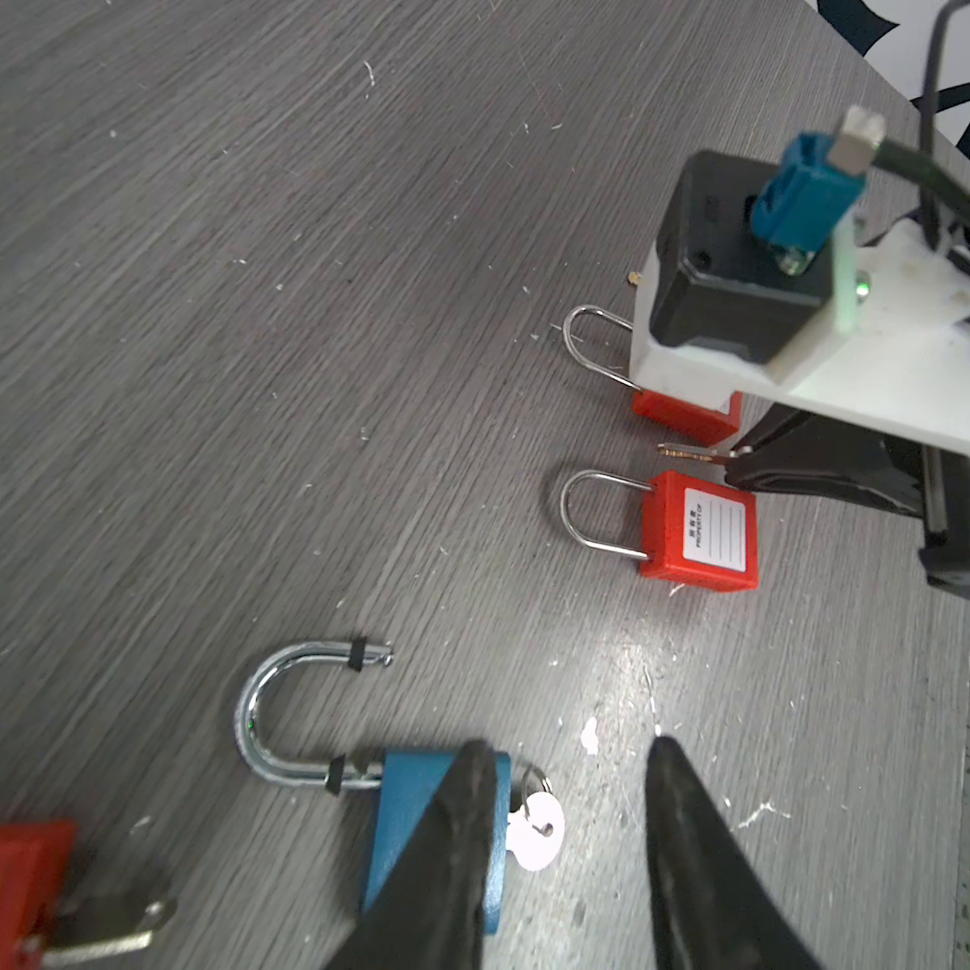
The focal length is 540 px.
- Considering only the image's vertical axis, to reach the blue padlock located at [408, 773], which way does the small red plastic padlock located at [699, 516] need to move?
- Down
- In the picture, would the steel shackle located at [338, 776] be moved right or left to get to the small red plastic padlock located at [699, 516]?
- Right
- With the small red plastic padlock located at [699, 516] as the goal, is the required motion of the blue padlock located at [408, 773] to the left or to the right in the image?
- Right
